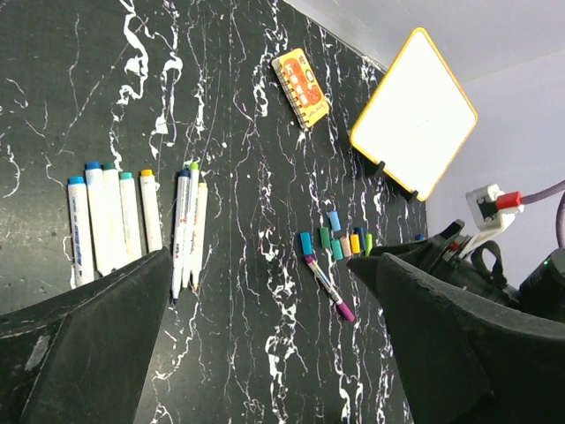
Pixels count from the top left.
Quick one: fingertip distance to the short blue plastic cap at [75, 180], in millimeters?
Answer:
215
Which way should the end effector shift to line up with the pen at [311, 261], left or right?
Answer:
right
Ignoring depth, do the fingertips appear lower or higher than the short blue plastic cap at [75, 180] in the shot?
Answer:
lower
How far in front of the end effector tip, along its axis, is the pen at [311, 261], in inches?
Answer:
7.2
